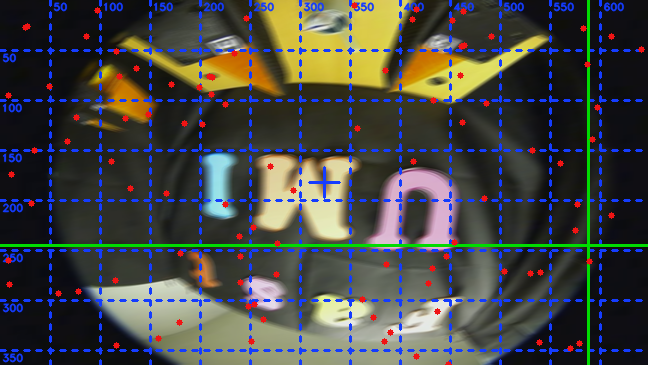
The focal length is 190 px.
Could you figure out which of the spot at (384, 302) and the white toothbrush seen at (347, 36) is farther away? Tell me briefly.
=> Looks like the spot at (384, 302).
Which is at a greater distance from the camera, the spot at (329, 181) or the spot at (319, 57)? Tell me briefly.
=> The farther one is the spot at (329, 181).
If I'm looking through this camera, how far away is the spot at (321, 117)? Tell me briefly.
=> Estimated at 62.5cm.
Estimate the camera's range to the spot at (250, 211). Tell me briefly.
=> The spot at (250, 211) sits about 66.5cm away.
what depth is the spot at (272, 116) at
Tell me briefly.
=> 65.0cm, roughly.
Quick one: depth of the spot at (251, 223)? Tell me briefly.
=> 66.6cm from the camera.
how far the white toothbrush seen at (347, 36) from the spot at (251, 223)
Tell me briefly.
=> That's roughly 70.2cm.
